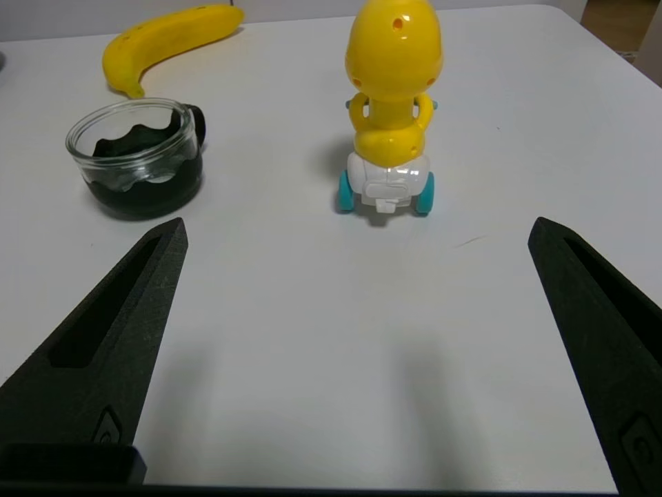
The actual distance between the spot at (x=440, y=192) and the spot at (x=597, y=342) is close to 20 centimeters.
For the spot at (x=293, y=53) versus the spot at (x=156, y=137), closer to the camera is the spot at (x=156, y=137).
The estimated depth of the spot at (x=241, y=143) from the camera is 35 centimeters.
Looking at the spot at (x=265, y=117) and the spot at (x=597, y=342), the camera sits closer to the spot at (x=597, y=342).
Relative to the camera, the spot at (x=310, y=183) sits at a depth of 30 centimeters.
